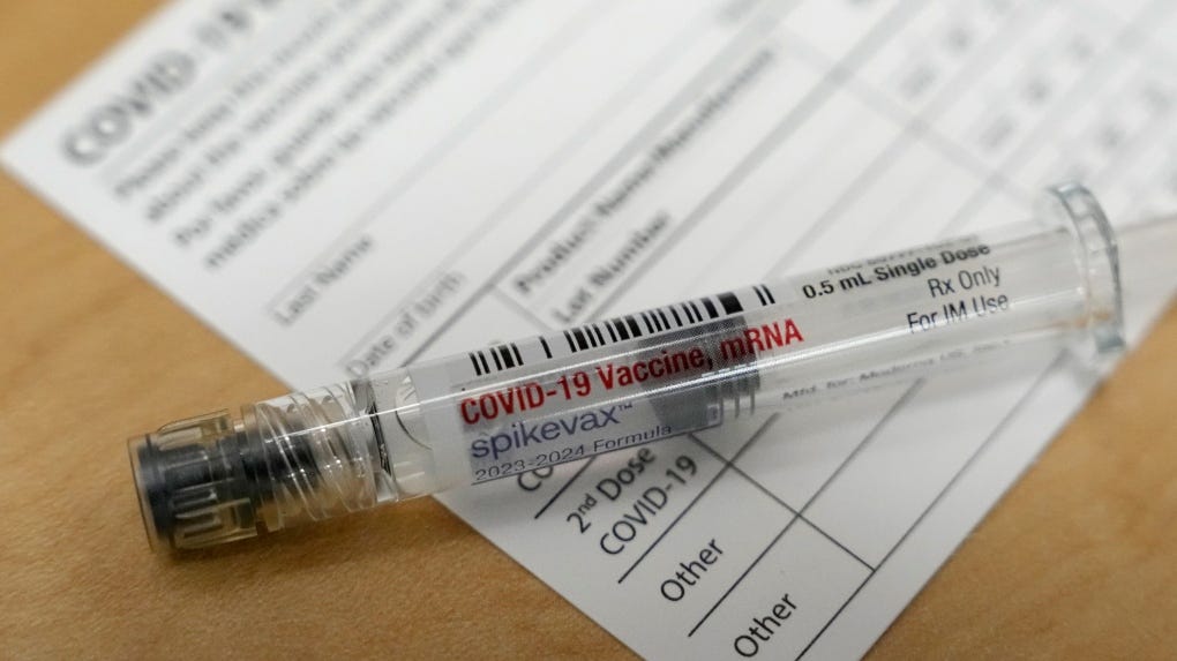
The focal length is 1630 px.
What's the length of the vector from the prefilled syringe located at <631, 375> to the barcode on syringe located at <619, 329>, in cm? 0.4 cm
Between the two, the barcode on syringe located at <619, 329> and the syringe label located at <702, 359>, which is the larger? the syringe label
From the camera, how far is the syringe label located at <702, 359>, in cm? 11.7 cm
Give me the range from the camera to the barcode on syringe located at <619, 329>. In cm, please. 11.8 cm
